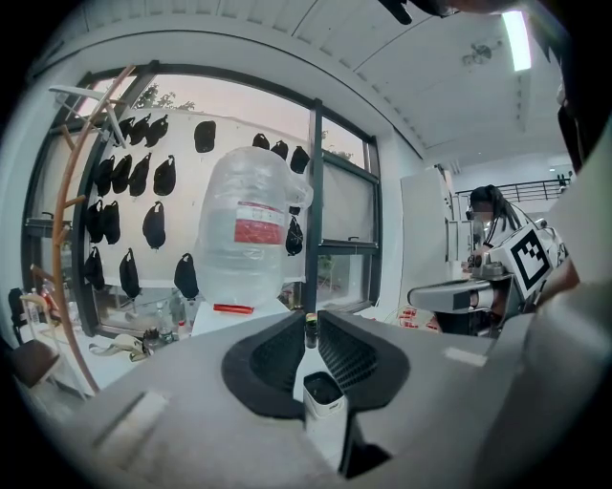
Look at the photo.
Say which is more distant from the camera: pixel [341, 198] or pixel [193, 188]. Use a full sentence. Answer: Depth comparison of pixel [341, 198] and pixel [193, 188]: the farther is pixel [341, 198].
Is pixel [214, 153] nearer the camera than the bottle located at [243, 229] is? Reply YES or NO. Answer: NO
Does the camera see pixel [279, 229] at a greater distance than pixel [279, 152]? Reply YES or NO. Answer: NO
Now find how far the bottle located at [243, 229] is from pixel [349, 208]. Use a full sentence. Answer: distance from pixel [349, 208] to the bottle located at [243, 229] is roughly 46.6 inches
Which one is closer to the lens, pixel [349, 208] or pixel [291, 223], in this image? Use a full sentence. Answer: Of the two, pixel [349, 208] and pixel [291, 223], the one nearest the camera is pixel [291, 223].
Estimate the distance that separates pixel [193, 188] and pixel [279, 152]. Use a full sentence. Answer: The actual distance between pixel [193, 188] and pixel [279, 152] is close to 26.3 inches.
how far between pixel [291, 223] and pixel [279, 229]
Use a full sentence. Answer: Taking depth into account, pixel [291, 223] and pixel [279, 229] are 26.4 inches apart.
